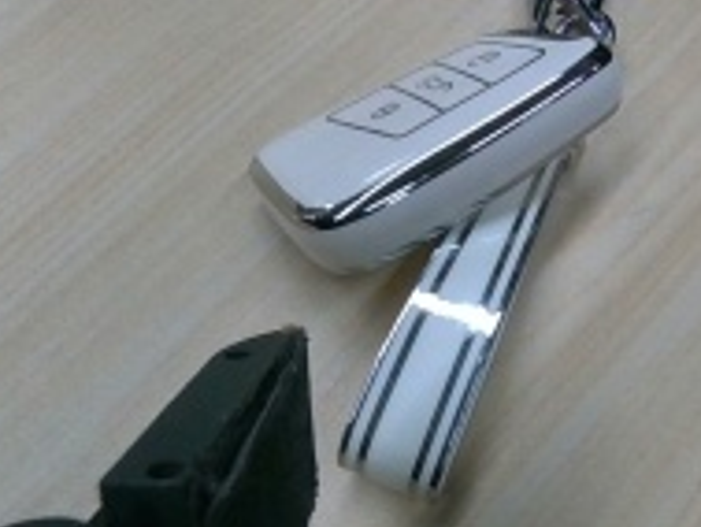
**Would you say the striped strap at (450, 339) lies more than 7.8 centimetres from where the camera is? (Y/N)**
Y.

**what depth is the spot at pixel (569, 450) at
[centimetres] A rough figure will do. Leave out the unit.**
14

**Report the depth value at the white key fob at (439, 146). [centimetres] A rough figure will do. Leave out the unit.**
14

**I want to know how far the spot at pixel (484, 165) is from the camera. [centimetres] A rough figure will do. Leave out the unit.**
14

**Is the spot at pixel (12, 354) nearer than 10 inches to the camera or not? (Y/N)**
Y.

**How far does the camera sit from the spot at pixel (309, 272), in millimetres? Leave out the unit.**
161

